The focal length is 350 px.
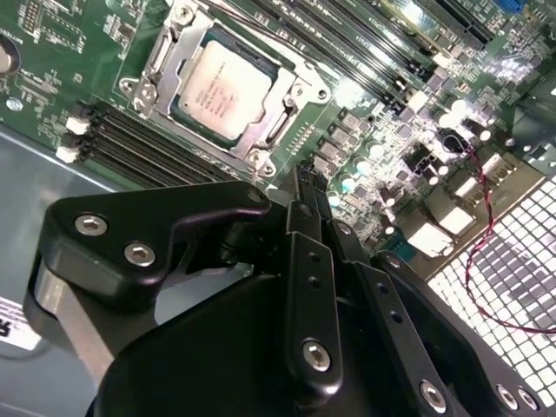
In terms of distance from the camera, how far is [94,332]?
65 mm

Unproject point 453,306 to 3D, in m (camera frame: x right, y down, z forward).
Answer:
(0.098, 0.056, 0.189)

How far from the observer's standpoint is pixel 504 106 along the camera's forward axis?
0.195 metres

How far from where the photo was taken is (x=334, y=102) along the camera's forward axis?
0.641ft

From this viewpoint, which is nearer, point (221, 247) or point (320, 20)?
point (221, 247)

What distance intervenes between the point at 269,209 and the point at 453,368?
0.069 metres

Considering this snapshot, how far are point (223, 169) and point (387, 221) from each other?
0.113 m

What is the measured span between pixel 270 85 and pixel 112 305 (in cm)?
14.6

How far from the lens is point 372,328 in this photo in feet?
0.271

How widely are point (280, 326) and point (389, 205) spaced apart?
16.2cm

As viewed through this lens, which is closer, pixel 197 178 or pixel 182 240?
pixel 182 240

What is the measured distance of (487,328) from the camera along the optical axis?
6.57 inches

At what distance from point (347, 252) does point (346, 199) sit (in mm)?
119

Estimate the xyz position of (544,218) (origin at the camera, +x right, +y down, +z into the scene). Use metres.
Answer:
(0.134, 0.006, 0.170)

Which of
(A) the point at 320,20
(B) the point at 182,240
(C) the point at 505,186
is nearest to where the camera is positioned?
(B) the point at 182,240

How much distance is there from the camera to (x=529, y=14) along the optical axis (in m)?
0.170

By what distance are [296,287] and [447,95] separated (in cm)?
16.6

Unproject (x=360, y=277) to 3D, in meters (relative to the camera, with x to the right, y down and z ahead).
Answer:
(0.024, 0.020, 0.097)

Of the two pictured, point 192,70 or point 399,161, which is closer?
point 192,70

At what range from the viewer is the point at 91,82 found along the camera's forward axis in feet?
0.628

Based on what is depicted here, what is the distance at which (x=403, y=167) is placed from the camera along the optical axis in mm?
215

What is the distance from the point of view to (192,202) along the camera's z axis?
0.096 meters

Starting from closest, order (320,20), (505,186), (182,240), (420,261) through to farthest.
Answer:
(182,240), (320,20), (505,186), (420,261)
